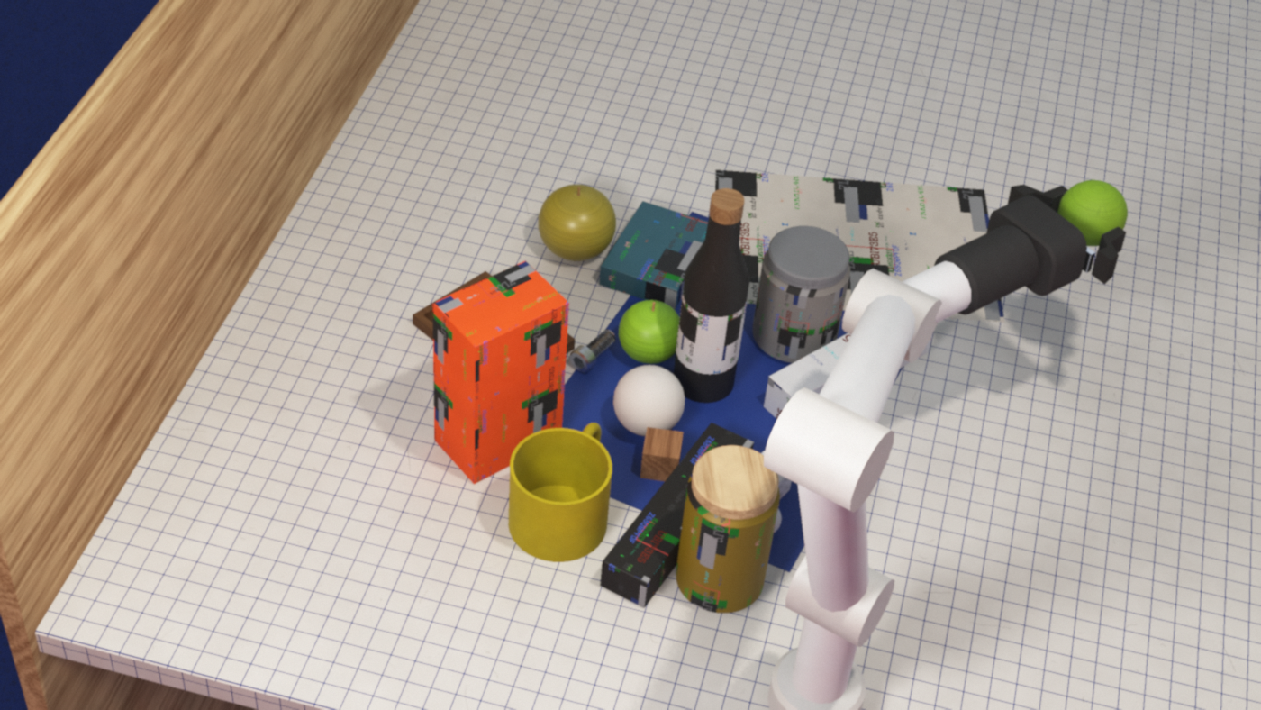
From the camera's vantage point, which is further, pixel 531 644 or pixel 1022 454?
pixel 1022 454

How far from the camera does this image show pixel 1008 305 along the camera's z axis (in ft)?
6.286

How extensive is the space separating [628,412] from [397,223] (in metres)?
0.383

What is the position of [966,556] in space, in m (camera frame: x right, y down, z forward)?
(0.302, 0.181, 1.677)

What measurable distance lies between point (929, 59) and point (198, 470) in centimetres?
102.1

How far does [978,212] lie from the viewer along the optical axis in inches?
79.47

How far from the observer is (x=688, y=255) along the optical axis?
1898 mm

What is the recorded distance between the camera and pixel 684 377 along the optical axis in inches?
70.01

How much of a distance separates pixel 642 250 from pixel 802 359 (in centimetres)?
22.4

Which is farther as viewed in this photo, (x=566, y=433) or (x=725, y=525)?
(x=566, y=433)

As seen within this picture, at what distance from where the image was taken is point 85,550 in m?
1.617

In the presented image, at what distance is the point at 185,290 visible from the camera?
1.710 m

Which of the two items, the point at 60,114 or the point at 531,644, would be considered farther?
the point at 60,114

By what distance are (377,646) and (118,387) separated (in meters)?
0.319

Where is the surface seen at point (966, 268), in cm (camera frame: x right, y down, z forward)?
(28.7, -7.4, 159.4)

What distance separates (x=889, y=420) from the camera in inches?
70.47

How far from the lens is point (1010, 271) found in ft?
5.282
